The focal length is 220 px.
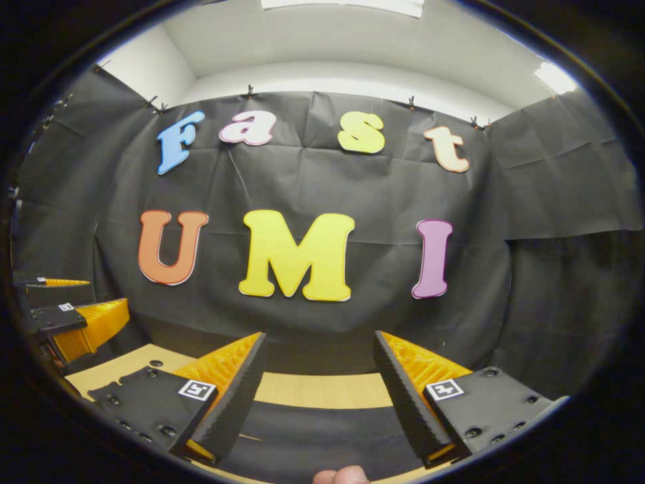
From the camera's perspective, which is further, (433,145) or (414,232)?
(433,145)

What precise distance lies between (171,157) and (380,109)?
0.918 m

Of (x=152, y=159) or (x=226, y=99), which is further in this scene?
(x=226, y=99)

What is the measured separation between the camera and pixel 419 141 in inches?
30.49

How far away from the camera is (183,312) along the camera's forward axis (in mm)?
571

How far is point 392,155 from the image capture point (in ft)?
2.443

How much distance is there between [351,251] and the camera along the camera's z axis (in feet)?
2.107

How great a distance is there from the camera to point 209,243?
0.598 m

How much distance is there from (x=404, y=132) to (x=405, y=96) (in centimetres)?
35.7

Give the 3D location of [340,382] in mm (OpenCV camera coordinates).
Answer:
(65, 562, 609)

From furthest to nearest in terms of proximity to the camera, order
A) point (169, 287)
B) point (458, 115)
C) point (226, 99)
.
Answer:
point (458, 115), point (226, 99), point (169, 287)

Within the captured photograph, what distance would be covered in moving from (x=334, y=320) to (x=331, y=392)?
0.960 feet

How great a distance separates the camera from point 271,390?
0.518m

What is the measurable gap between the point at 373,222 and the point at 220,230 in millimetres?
481

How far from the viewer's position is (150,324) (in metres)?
0.548

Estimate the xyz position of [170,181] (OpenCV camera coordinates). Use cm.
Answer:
(-54.2, -25.3, 60.2)

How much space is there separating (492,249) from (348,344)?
738mm

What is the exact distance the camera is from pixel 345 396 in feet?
1.669

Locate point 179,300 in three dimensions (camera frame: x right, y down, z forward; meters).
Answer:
(-0.473, 0.215, 0.573)

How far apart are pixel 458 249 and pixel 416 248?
20.4cm

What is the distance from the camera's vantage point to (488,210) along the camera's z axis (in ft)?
2.396

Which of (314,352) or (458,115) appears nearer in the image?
(314,352)

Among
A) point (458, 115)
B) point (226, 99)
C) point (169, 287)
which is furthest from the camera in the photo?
point (458, 115)
